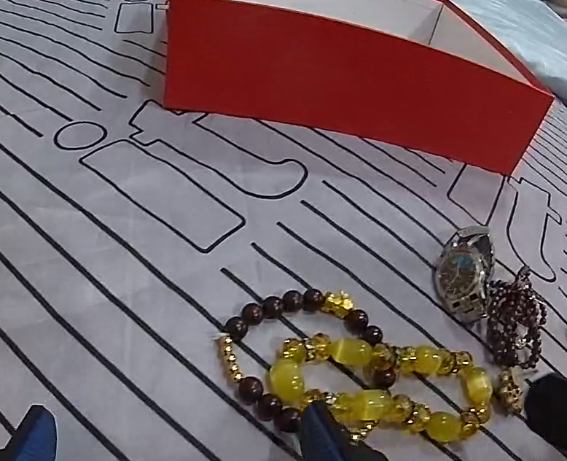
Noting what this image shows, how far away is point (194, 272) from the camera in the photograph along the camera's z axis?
0.529ft

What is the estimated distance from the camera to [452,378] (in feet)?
0.527

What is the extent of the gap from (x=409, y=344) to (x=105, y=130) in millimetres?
169

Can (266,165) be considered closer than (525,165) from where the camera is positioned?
Yes

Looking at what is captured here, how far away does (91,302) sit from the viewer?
141 millimetres

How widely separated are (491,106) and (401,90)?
59mm

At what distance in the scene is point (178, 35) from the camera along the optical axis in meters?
0.199

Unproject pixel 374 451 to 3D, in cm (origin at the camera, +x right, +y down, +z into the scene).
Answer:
(2.3, 4.8, 9.1)

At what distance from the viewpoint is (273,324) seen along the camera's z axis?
0.511ft

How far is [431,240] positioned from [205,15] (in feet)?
0.488

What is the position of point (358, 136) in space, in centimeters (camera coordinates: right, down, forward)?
(4.4, -5.4, 25.2)

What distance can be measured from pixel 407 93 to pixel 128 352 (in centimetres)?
19.1

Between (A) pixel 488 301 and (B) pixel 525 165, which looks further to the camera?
(B) pixel 525 165

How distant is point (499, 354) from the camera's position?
0.171 metres

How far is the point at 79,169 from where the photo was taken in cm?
18.1

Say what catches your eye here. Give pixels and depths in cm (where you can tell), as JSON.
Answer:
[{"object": "yellow bead bracelet", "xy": [375, 389]}, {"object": "dark bead bracelet", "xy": [272, 313]}, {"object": "grey lined bedsheet", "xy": [0, 269], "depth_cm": 13.9}]

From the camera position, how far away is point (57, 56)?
0.250 m

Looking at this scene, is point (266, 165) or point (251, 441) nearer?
point (251, 441)
